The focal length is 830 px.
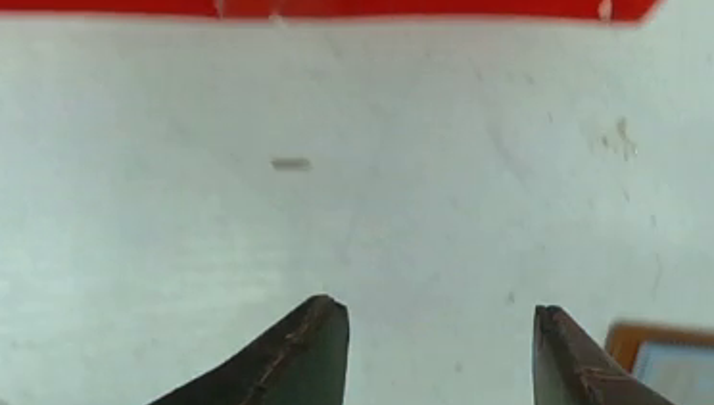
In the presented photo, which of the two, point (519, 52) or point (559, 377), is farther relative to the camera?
point (519, 52)

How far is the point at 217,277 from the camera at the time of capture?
0.294 meters

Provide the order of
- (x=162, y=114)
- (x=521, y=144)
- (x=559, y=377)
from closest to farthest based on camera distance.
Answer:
1. (x=559, y=377)
2. (x=162, y=114)
3. (x=521, y=144)

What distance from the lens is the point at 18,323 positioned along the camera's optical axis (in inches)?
11.22

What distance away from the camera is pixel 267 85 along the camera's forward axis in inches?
11.05

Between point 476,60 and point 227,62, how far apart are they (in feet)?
0.280

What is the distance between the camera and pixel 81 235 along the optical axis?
282mm

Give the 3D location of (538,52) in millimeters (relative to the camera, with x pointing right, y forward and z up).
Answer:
(66, 296, 54)

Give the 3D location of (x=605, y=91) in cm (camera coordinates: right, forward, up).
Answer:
(9.4, 30.5, 4.2)

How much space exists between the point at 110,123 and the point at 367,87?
3.28 inches

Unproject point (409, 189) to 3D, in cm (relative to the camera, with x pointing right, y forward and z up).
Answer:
(2.0, 30.0, 0.5)

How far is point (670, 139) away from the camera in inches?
12.46

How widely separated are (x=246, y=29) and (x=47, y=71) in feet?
0.201

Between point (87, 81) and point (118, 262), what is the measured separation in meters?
0.059

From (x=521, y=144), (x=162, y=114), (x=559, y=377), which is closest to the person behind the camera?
(x=559, y=377)

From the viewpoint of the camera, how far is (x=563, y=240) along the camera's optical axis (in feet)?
1.044

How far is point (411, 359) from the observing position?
318mm

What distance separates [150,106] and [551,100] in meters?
0.140

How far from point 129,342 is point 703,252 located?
0.745 feet

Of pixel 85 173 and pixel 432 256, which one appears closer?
pixel 85 173

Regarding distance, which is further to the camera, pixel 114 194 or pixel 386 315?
pixel 386 315

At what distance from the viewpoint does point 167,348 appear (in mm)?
297

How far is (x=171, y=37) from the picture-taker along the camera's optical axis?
0.890ft
